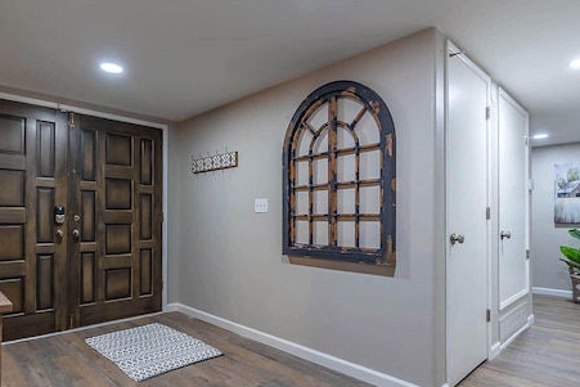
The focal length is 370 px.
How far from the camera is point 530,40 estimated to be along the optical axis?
233 cm

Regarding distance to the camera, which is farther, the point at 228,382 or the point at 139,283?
the point at 139,283

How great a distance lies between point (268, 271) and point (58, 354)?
1773mm

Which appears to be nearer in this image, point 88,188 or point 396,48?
point 396,48

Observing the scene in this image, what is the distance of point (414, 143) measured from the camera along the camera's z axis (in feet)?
7.37

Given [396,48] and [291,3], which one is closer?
[291,3]

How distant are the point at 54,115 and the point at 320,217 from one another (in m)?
2.70

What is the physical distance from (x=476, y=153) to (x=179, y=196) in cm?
315

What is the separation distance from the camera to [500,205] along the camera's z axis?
306 centimetres

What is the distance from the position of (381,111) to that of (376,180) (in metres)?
0.44

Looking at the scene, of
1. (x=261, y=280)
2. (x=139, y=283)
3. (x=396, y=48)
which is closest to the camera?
(x=396, y=48)

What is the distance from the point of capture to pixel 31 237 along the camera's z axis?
3350 millimetres

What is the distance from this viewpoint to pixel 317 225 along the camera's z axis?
277cm

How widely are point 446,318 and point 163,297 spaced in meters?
3.15

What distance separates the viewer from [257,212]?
10.9ft

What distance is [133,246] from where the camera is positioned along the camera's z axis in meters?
3.97

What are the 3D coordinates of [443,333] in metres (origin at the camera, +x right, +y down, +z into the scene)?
(0.93, 0.85, 2.14)

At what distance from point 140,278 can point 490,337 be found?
11.3ft

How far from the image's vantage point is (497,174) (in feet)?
9.80

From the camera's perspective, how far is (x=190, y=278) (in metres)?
4.09

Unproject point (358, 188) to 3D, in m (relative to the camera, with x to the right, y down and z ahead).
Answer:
(0.47, -0.03, 2.49)

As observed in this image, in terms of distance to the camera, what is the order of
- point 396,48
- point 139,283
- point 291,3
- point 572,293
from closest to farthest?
1. point 291,3
2. point 396,48
3. point 139,283
4. point 572,293

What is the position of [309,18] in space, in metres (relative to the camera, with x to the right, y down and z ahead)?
(0.11, -0.97, 2.15)
